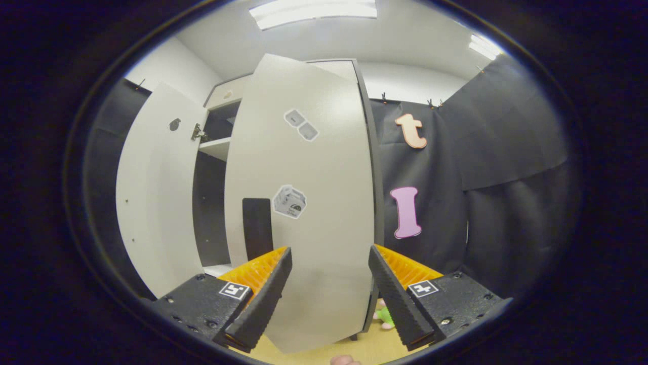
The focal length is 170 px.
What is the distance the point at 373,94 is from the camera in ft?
3.30

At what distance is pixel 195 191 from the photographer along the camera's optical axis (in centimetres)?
36.7

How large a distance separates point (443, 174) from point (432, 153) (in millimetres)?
161

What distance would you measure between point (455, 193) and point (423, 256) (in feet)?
1.52

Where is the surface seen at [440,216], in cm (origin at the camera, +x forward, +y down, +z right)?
(74.8, 19.8, 66.5)

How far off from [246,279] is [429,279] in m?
0.12

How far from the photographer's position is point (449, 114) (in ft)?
2.58

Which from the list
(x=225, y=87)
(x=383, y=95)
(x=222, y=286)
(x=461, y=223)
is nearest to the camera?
(x=222, y=286)

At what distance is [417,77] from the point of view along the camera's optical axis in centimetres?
100.9

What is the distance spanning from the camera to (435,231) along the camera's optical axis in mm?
737

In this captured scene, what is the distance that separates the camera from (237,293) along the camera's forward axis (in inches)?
2.35

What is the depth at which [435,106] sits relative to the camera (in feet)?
3.00

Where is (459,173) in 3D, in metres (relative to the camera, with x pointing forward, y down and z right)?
(0.762, -0.092, 0.860)

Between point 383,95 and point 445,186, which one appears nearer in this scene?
point 445,186

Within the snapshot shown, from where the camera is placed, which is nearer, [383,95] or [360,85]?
[360,85]

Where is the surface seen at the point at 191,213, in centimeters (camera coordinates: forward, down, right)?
(33.3, 8.7, -37.7)

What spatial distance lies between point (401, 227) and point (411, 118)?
812 mm

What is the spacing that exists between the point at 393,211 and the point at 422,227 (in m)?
0.22

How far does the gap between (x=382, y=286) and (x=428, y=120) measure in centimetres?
122.2

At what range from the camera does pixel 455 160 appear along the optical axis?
78.4 centimetres

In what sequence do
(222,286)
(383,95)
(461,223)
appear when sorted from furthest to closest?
1. (383,95)
2. (461,223)
3. (222,286)

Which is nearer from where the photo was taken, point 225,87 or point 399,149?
point 225,87

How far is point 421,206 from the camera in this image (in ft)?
2.55
